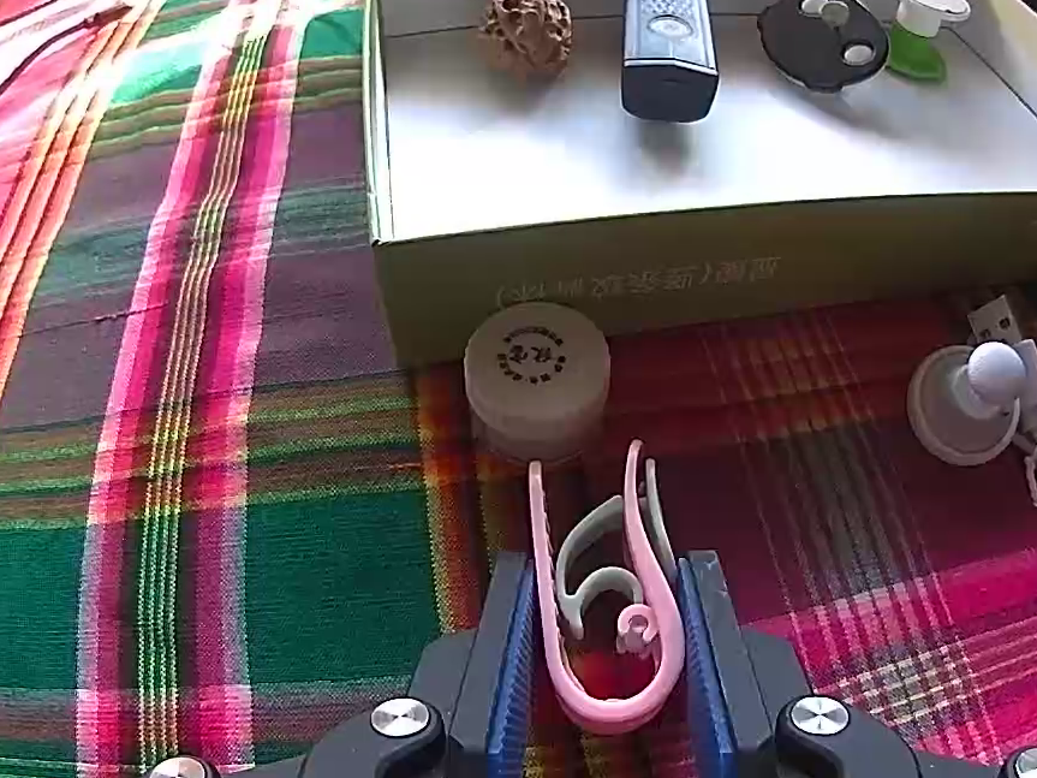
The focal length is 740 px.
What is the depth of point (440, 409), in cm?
14.9
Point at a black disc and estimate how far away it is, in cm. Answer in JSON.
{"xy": [815, 39], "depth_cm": 22.0}
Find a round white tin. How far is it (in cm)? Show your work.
Pixel: (536, 370)
Opposite edges: (537, 301), (537, 461)
Span in pixels = 461 - 301 = 160 px
Physical span ≈ 3.0 cm
Distance = focal length · physical span / span in pixels = 740 · 3.0 / 160 = 13.9 cm
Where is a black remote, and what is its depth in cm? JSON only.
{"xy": [666, 46], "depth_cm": 19.4}
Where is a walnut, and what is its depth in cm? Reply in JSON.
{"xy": [524, 30], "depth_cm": 19.7}
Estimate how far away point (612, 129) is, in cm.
20.5
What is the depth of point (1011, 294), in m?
0.182
